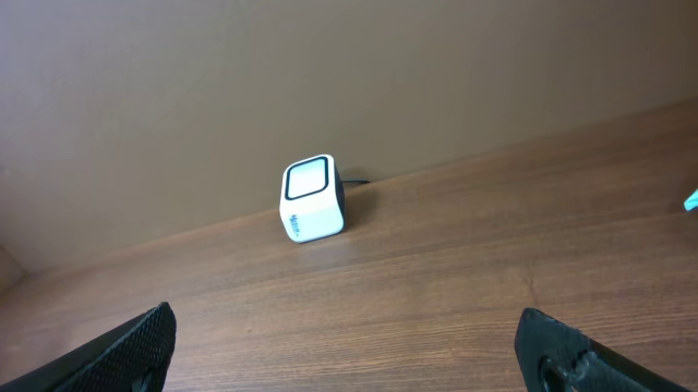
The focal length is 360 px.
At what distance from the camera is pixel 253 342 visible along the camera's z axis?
38.1cm

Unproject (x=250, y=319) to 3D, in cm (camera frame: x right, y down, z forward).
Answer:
(-11.3, 14.8, 41.6)

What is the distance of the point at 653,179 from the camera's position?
0.389 metres

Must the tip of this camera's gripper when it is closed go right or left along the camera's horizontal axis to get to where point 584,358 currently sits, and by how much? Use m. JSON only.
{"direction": "right", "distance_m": 0.047}

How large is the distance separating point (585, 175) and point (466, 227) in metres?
0.165

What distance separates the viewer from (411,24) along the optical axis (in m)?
0.515

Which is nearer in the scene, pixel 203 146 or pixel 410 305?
pixel 410 305

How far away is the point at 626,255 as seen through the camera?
0.313m

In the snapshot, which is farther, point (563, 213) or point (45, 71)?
point (45, 71)

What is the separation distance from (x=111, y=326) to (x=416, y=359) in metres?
0.459

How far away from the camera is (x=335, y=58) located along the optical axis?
55.1 cm

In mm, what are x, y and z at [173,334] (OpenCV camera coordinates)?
(-47, 39, 96)

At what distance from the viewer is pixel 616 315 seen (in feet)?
0.880

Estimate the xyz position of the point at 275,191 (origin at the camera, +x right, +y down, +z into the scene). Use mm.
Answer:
(-135, -7, 680)

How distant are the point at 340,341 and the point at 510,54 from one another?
462 mm

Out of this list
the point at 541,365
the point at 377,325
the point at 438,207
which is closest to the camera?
the point at 541,365

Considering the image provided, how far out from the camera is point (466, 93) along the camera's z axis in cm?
55.2

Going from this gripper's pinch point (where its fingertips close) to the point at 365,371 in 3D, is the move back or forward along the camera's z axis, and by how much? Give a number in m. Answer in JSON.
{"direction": "forward", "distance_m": 0.207}

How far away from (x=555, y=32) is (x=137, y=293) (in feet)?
2.473

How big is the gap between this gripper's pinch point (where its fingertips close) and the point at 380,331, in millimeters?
260

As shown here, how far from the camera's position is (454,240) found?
41.8 cm

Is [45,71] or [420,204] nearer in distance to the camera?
[420,204]

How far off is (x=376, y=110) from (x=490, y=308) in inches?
14.53

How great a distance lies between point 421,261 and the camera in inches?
15.84

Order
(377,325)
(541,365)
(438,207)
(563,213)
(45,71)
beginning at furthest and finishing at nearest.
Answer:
(45,71) → (438,207) → (563,213) → (377,325) → (541,365)

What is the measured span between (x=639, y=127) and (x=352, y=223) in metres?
0.427

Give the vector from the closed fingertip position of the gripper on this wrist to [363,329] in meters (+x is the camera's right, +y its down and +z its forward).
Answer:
(0.018, 0.097, 0.249)
